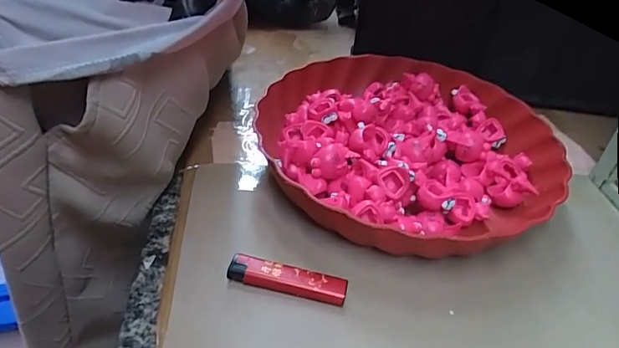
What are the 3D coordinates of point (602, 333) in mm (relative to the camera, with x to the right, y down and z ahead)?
(208, 113, 334)

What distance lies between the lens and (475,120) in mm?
449

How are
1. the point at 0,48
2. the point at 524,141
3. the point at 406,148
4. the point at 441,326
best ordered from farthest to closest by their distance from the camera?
the point at 524,141
the point at 406,148
the point at 441,326
the point at 0,48

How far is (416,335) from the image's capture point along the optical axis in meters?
0.300

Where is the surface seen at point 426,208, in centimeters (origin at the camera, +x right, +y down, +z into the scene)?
(8.7, 2.6, 34.9)

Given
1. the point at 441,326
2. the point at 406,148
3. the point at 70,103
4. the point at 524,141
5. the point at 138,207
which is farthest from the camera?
the point at 524,141

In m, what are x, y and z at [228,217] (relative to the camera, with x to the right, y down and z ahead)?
(-0.060, 0.032, 0.352)

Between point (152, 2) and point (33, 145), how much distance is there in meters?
0.109

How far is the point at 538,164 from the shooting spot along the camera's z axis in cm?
40.5

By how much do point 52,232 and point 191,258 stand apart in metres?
0.093

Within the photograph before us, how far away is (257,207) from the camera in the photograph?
363 millimetres

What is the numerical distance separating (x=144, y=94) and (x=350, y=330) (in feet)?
0.636

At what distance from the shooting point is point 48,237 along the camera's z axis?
31.4 centimetres

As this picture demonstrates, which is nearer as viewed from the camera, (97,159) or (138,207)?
(97,159)

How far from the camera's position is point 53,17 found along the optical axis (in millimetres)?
241

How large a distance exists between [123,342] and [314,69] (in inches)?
12.34

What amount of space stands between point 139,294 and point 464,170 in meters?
0.275

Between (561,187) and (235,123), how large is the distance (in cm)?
28.3

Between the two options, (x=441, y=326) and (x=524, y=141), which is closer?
(x=441, y=326)

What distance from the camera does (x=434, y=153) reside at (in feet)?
1.290

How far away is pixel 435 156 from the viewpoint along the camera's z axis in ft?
1.293

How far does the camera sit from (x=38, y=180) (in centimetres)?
28.6
